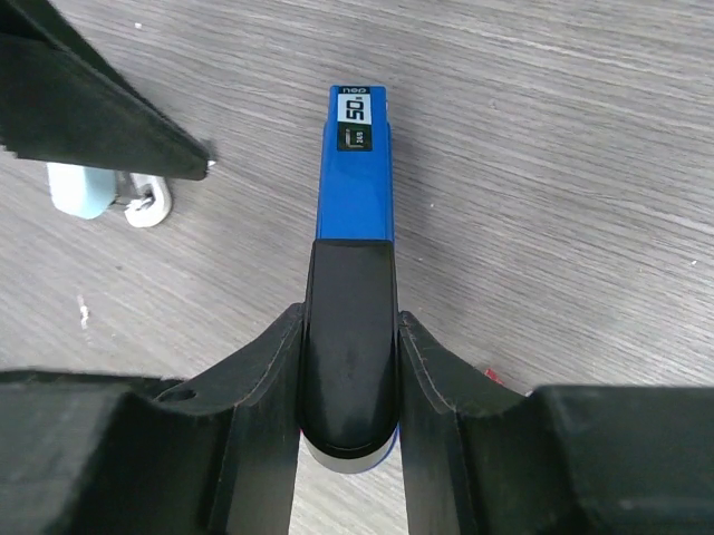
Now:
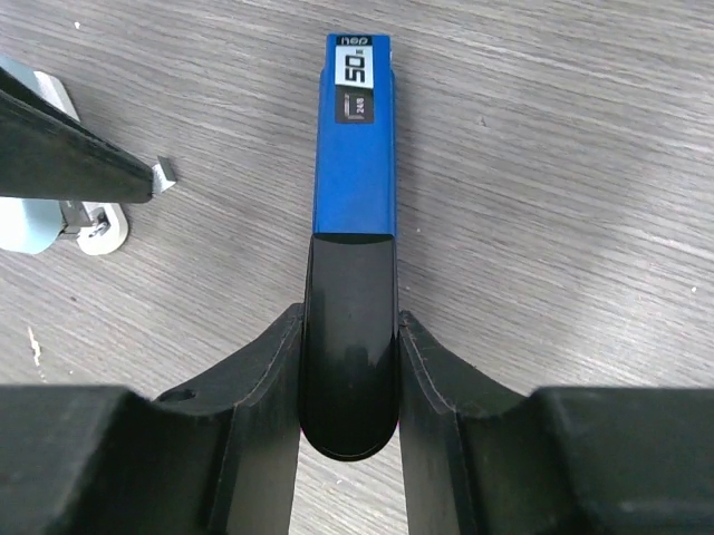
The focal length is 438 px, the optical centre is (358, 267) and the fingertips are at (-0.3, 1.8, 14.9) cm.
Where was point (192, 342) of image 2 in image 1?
[221, 309]
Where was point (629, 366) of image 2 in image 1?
[630, 336]
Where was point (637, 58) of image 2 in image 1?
[641, 44]
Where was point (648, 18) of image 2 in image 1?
[652, 7]
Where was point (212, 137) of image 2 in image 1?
[249, 122]
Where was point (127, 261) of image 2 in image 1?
[168, 233]
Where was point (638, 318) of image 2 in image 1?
[639, 289]
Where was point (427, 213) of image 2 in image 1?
[440, 189]
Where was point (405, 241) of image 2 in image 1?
[419, 215]
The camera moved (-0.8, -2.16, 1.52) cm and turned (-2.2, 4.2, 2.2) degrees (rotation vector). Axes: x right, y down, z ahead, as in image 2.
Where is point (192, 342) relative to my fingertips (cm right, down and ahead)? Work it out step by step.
Match in image 1: (221, 309)
Lens distortion: small
Without the rotation = (221, 309) rotated by (2.2, -4.2, -2.2) degrees = (187, 299)
Parallax in y = 299 − 342 = -43 px
Pixels from centre = 299 − 267 = 32 px
Depth = (focal length × move down − pixels from centre × move ahead) ÷ parallax = (438 × (-2.16) − 32 × 1.52) ÷ (-43) = (-946.08 − 48.64) ÷ (-43) = -994.72 ÷ (-43) = 23.1 cm
Right of the camera = (x − centre x) × depth ÷ focal length = (192 − 358) × 23.1 ÷ 438 = -8.8 cm
Down from the camera = (y − centre y) × depth ÷ focal length = (342 − 267) × 23.1 ÷ 438 = 4.0 cm
From the fingertips = (right, down, depth) − fingertips = (-8.8, 4.0, 23.1) − (-0.3, 1.8, 14.9) = (-8.5, 2.2, 8.2) cm
Would the fingertips close on that exact spot? no
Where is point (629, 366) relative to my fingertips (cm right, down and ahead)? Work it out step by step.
Match in image 1: (630, 336)
Lens distortion: small
Without the rotation = (630, 336) rotated by (2.2, -4.2, -2.2) degrees = (588, 307)
Parallax in y = 307 − 366 = -59 px
Pixels from centre = 307 − 267 = 40 px
Depth = (focal length × move down − pixels from centre × move ahead) ÷ parallax = (438 × (-2.16) − 40 × 1.52) ÷ (-59) = (-946.08 − 60.8) ÷ (-59) = -1006.88 ÷ (-59) = 17.1 cm
Right of the camera = (x − centre x) × depth ÷ focal length = (629 − 358) × 17.1 ÷ 438 = 10.6 cm
Down from the camera = (y − centre y) × depth ÷ focal length = (366 − 267) × 17.1 ÷ 438 = 3.9 cm
From the fingertips = (right, down, depth) − fingertips = (10.6, 3.9, 17.1) − (-0.3, 1.8, 14.9) = (10.9, 2.1, 2.2) cm
Would the fingertips close on that exact spot? no
